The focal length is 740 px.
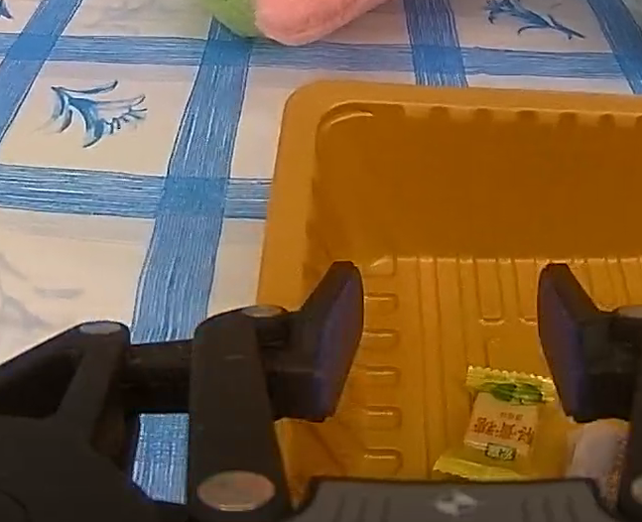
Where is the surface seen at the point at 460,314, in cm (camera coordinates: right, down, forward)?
(5.1, 2.0, 27.3)

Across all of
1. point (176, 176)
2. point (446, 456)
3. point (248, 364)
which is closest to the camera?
point (248, 364)

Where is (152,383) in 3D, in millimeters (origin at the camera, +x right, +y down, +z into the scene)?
(-23, 17, 98)

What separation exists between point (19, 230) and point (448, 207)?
0.587 ft

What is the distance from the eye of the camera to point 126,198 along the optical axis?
314 millimetres

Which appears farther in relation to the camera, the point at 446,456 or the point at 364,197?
the point at 364,197

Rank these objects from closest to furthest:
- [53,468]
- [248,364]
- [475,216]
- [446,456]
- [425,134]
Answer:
[53,468] < [248,364] < [446,456] < [425,134] < [475,216]

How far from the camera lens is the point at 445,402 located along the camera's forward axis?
25.0 centimetres

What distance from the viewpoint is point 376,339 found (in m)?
0.266

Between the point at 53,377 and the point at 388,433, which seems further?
the point at 388,433

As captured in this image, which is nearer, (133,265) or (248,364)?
(248,364)

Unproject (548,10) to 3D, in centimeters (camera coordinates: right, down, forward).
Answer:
(14.0, -15.4, 42.5)

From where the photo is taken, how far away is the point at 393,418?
24.7 cm

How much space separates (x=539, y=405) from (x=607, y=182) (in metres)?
0.090

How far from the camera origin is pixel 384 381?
0.256 metres

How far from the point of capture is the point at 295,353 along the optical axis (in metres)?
0.102

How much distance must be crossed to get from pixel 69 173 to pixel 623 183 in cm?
23.8

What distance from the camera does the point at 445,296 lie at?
278 millimetres

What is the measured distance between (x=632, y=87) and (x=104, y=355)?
35.6 cm

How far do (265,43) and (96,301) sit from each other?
187 millimetres

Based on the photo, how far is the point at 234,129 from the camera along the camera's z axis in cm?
34.7

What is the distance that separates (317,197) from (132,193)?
0.119 meters

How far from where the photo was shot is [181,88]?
366mm
